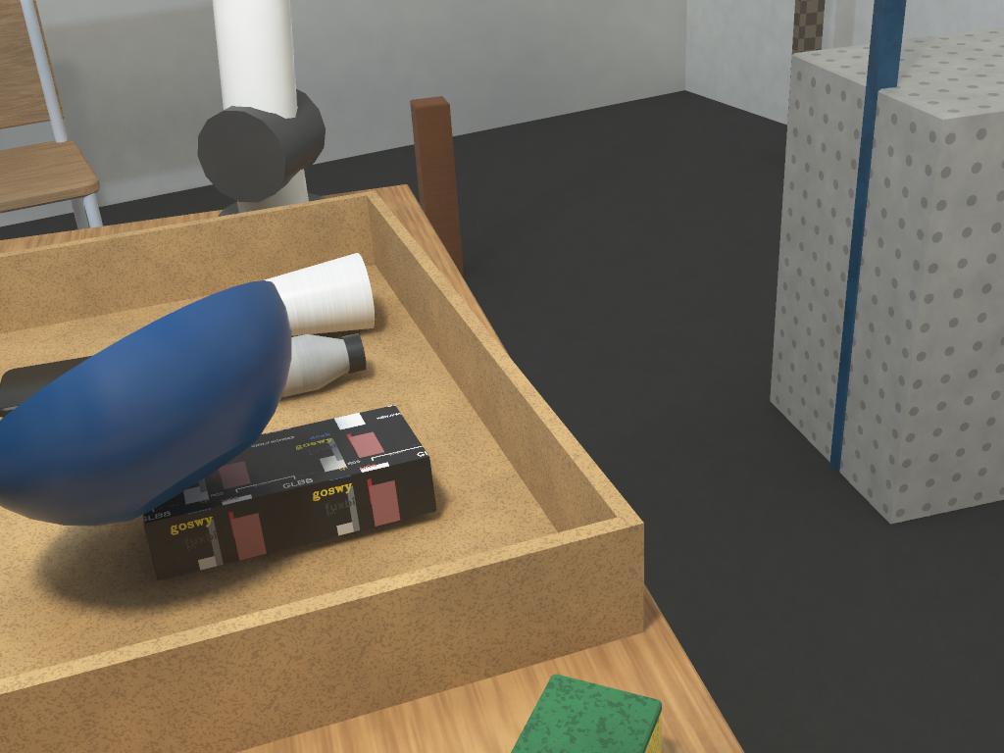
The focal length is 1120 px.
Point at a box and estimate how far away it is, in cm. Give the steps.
Location: (295, 492)
Opposite edges: (143, 524), (426, 453)
Size in the image = sqrt((426 - 143)^2 + (524 - 453)^2) = 292 px
Physical size ≈ 17.5 cm
Distance from the camera = focal length * physical size / size in the image = 1120 * 17.5 / 292 = 67.1 cm
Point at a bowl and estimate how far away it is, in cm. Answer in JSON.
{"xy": [149, 412], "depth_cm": 56.2}
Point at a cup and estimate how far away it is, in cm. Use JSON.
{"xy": [327, 296], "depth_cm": 94.1}
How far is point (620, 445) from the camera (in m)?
2.249
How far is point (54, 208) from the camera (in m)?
3.681
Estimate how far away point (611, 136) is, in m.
4.107
